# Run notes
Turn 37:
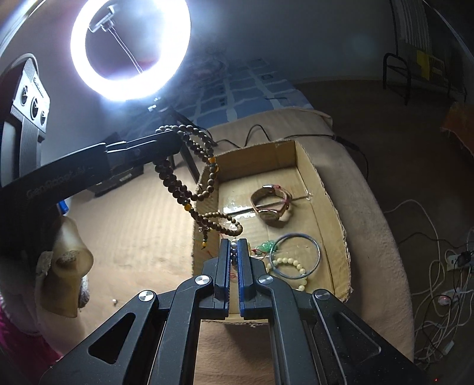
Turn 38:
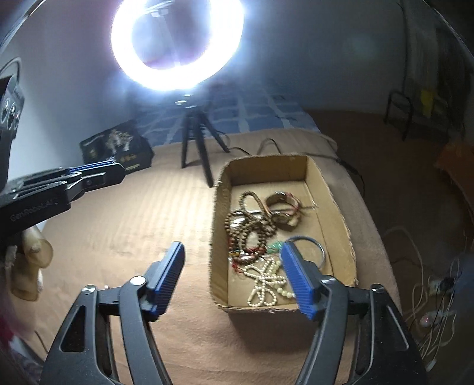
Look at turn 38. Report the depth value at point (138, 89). 89.5 cm
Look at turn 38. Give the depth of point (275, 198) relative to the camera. 32.3 cm
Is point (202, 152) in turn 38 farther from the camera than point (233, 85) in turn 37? no
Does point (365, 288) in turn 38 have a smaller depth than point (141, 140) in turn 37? no
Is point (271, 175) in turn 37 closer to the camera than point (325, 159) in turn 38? yes
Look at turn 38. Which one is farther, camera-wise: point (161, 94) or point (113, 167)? point (161, 94)
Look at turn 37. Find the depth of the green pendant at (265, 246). 25.5 cm
